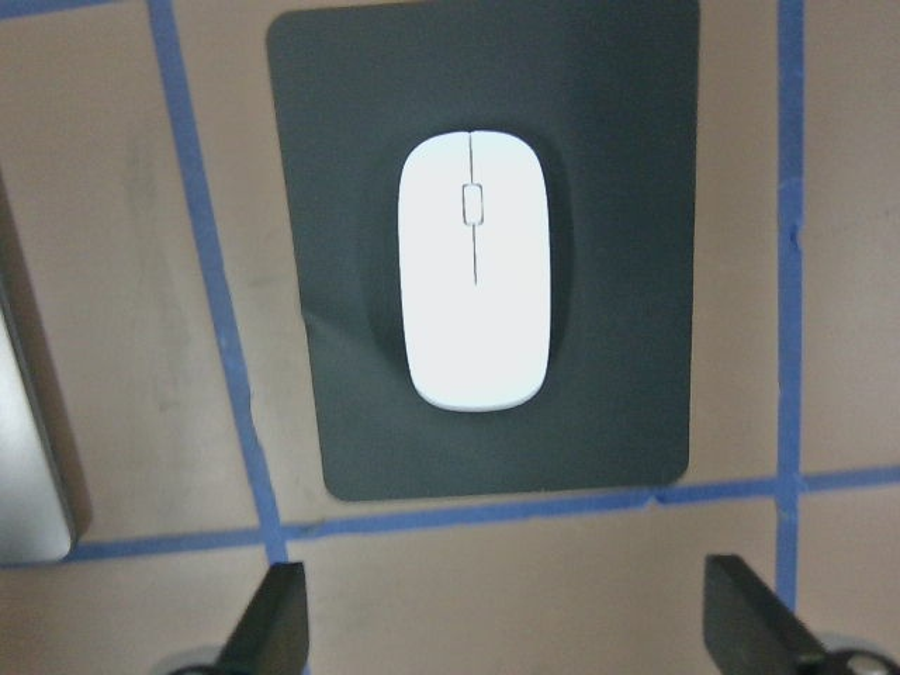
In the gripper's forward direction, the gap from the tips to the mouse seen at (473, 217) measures 9.6 centimeters.
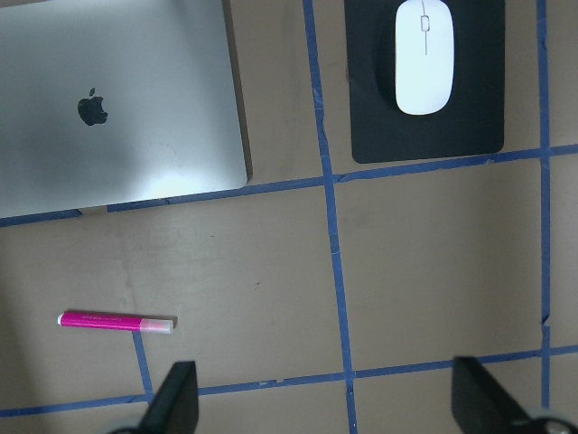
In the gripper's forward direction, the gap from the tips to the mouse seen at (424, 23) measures 27.5 centimeters.
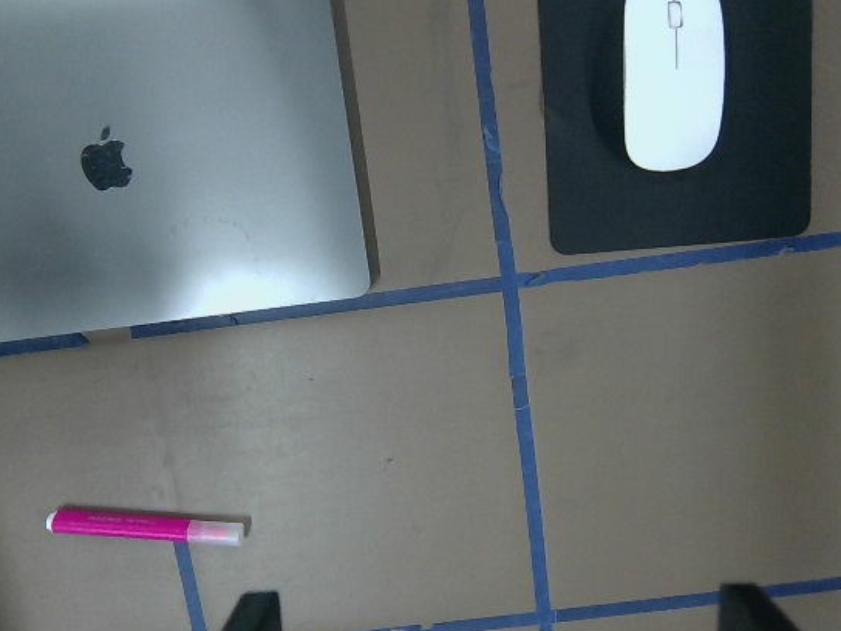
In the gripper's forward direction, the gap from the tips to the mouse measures 27.5 centimeters.
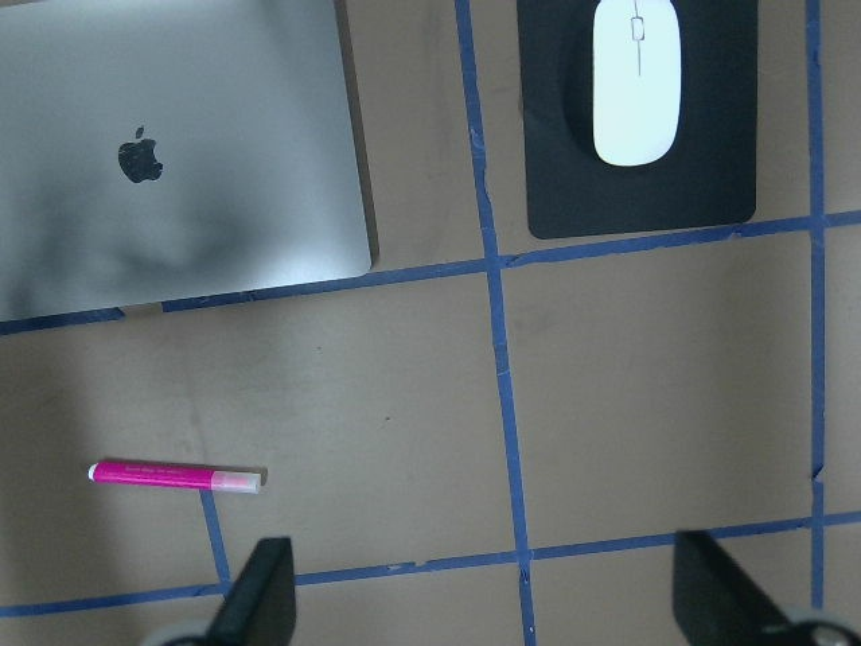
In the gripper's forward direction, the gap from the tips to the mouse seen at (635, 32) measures 27.3 centimeters.
